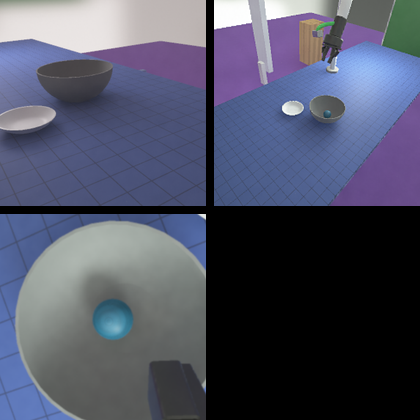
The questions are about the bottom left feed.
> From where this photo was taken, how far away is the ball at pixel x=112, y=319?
Roughly 35.0cm.
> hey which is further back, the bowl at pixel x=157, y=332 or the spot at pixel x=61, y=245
The bowl at pixel x=157, y=332 is further away.
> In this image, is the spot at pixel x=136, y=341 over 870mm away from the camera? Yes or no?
No.
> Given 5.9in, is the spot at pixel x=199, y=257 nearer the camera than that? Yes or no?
No.
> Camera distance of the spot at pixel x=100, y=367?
Estimated at 38.9cm.
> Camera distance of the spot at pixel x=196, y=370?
The depth is 33.5cm.
